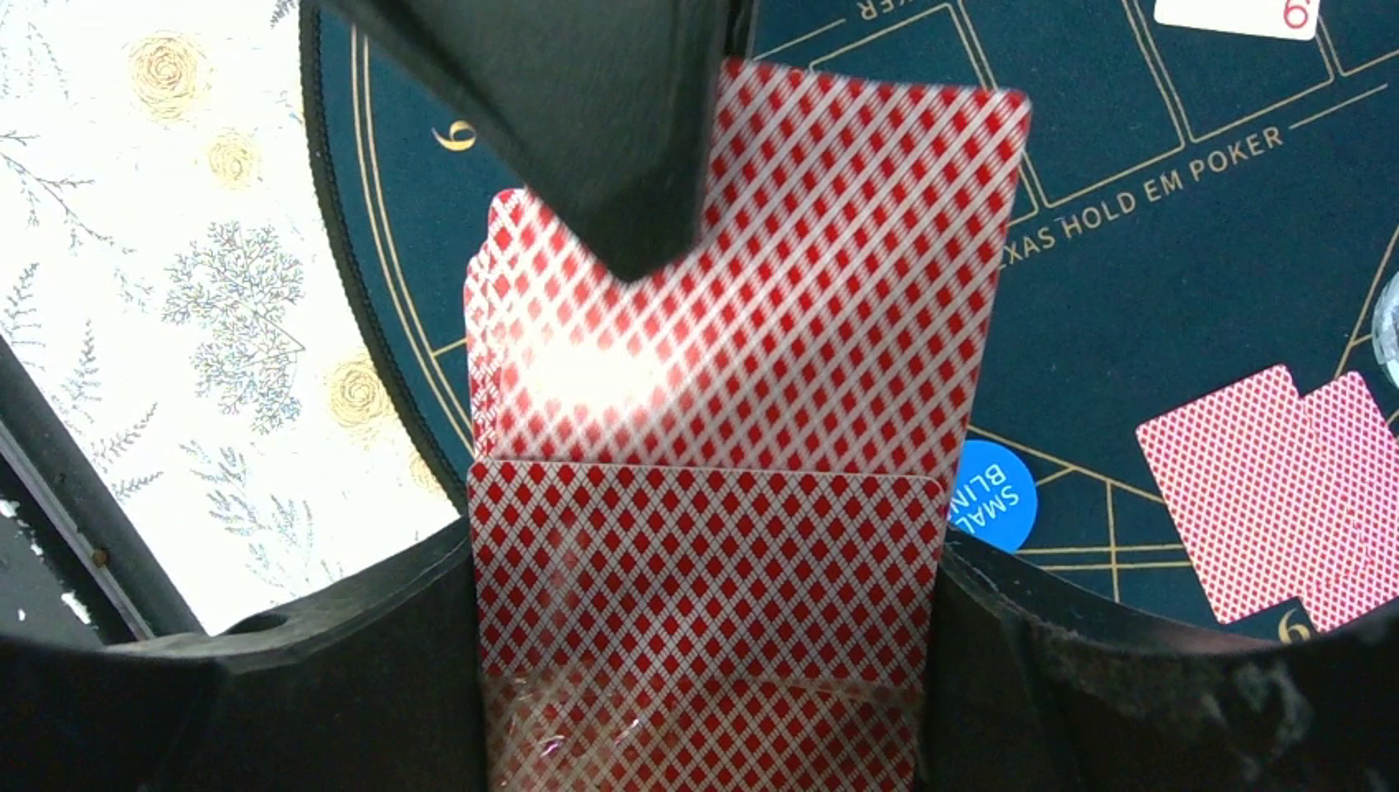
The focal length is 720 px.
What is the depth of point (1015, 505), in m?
0.279
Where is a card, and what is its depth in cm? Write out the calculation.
Location: (1226, 446)
Endpoints: (1209, 396), (1295, 595)
Apparent size = √((1295 - 1209)² + (595 - 396)²) = 217 px
Actual size ≈ 8.7 cm
Depth = focal length × actual size / apparent size = 720 × 8.7 / 217 = 28.9 cm
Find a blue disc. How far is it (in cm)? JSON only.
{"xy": [993, 495], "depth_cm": 27.8}
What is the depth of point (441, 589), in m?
0.089
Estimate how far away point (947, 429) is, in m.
0.092
